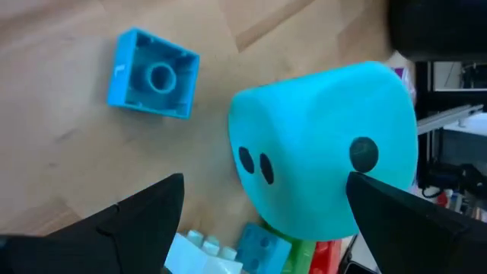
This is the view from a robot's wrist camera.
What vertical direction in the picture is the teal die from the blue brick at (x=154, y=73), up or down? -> Down.
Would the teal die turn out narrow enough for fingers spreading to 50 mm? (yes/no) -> No.
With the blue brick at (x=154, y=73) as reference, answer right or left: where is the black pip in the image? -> Right.
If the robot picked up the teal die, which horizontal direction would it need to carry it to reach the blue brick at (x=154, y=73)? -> Left.
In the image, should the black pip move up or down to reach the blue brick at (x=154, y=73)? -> Up.
